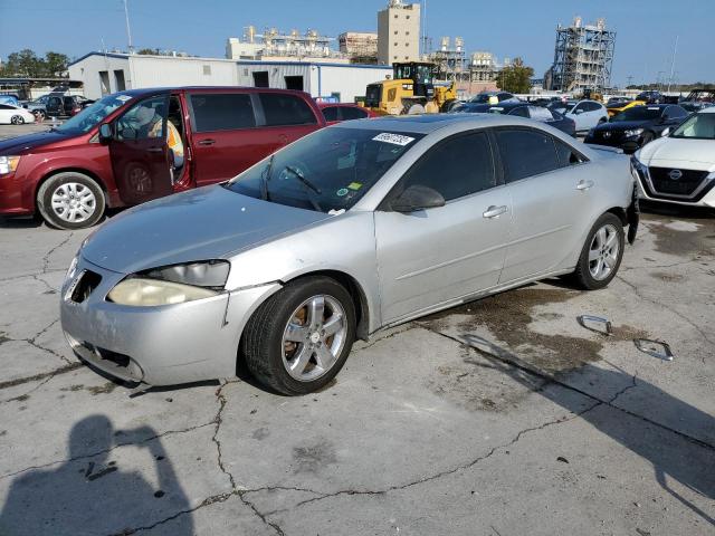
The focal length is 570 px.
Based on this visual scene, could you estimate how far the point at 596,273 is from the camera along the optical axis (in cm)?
507

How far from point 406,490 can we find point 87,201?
6361 mm

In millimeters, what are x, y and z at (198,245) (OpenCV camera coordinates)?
(-865, -124, 3092)

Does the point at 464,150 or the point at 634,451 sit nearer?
the point at 634,451

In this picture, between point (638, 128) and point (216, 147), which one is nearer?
point (216, 147)

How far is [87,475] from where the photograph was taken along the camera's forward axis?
263 centimetres

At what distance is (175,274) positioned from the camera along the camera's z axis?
9.71 ft

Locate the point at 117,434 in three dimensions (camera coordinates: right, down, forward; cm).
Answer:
(-123, 86, 293)

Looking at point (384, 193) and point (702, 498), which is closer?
point (702, 498)

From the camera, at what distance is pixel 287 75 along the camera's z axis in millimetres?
43938

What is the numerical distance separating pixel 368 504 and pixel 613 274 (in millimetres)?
3786

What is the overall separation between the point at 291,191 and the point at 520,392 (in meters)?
1.95

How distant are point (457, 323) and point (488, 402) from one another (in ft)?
3.87

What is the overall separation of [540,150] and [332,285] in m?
2.29

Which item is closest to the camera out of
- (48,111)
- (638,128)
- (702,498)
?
(702,498)

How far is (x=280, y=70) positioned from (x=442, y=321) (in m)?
42.8

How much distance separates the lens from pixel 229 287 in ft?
9.64

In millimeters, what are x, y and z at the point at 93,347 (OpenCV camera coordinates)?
(-1441, 436, 3105)

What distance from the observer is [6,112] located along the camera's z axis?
32062 millimetres

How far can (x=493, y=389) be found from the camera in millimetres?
3422

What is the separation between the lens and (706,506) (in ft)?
8.14

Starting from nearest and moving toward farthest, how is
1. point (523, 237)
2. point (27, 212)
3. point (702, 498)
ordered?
point (702, 498), point (523, 237), point (27, 212)

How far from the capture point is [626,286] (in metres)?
5.36
